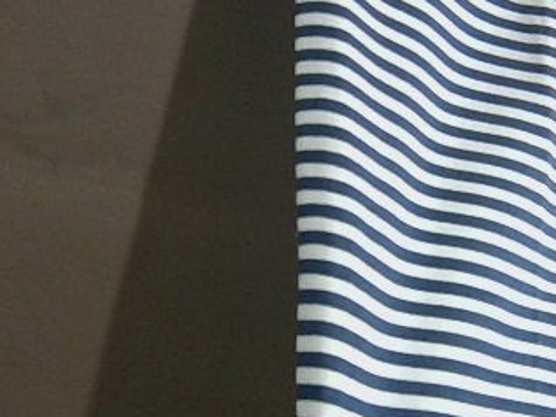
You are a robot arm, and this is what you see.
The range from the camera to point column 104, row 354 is 0.246 metres.
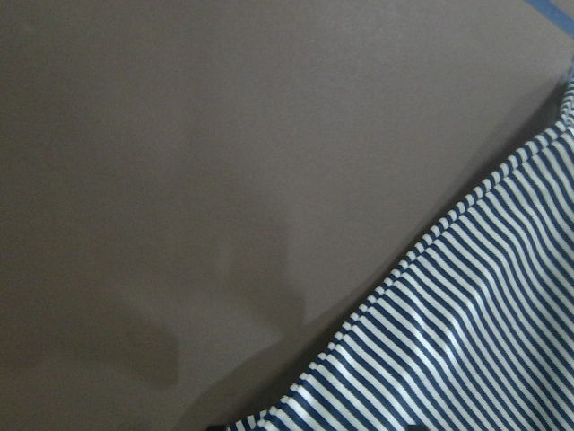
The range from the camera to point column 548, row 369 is 0.238 metres.
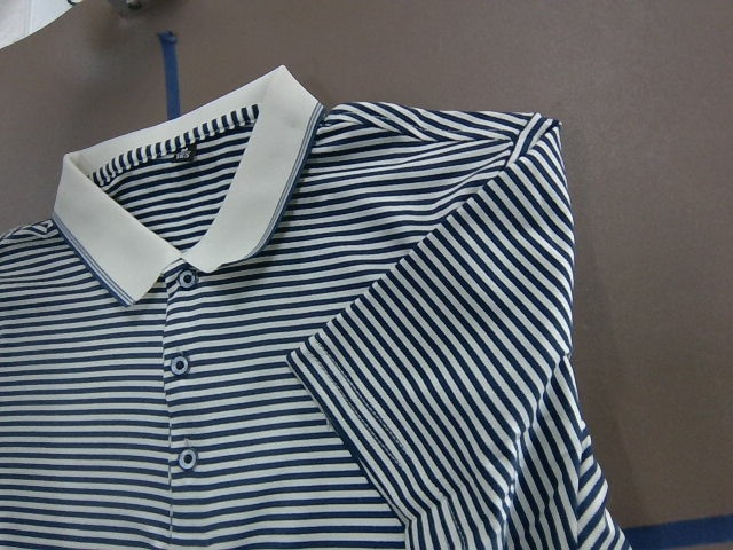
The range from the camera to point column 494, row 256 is 0.253 metres.
